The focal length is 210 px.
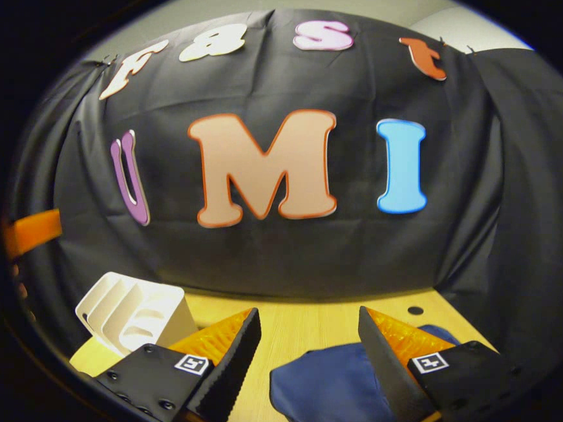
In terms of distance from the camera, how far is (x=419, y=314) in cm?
40.1

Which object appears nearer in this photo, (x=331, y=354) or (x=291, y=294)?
(x=331, y=354)

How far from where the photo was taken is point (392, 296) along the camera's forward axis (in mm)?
510

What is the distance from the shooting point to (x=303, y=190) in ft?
1.462

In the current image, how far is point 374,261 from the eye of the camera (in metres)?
0.480

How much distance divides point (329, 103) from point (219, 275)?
56.8 centimetres

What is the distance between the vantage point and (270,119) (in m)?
0.417

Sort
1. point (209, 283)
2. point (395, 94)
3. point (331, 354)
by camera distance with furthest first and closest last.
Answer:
point (209, 283)
point (395, 94)
point (331, 354)

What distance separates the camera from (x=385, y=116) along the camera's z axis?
0.409 meters

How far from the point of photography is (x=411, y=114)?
1.324 feet

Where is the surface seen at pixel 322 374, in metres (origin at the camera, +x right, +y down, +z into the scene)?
(0.054, 0.315, 0.242)

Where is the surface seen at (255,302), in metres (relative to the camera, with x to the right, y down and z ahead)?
(-0.084, 0.296, 0.544)

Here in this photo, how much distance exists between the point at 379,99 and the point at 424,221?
380mm

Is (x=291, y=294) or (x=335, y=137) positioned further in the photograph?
(x=291, y=294)

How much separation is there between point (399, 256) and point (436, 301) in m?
0.227

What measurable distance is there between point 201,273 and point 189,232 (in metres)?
0.148

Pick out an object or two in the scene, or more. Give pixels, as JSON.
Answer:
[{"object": "white bookshelf", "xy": [133, 312]}, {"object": "blue schoolbag", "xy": [333, 393]}]

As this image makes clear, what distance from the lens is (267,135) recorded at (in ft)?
1.388
